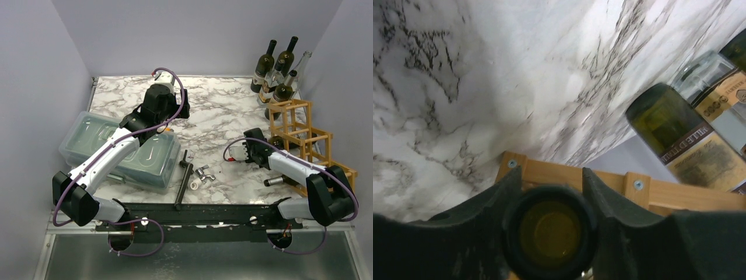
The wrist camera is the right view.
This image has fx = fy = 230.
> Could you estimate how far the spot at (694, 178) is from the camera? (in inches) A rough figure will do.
roughly 10 in
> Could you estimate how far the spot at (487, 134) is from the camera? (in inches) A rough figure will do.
roughly 6 in
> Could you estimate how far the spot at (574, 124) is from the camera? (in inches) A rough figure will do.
roughly 9 in
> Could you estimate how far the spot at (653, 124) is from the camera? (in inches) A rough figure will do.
roughly 11 in
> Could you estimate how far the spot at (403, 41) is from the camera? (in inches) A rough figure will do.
roughly 3 in
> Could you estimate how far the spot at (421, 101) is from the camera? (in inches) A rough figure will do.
roughly 4 in
